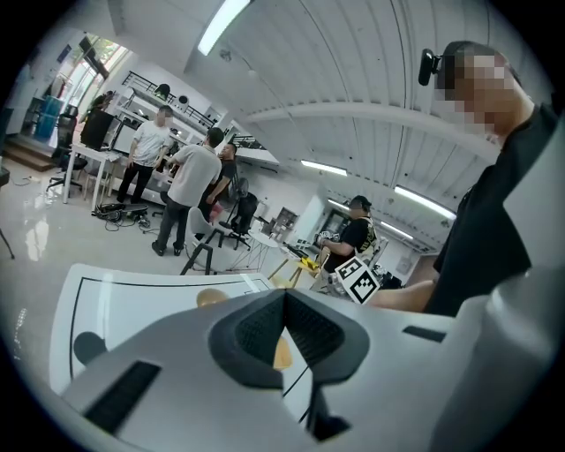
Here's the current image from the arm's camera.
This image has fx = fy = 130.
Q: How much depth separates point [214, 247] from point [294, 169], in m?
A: About 3.34 m
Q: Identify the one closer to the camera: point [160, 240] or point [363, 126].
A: Point [160, 240]
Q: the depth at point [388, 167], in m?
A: About 2.05 m
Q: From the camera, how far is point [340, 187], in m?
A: About 4.27 m
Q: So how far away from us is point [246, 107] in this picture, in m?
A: About 2.47 m
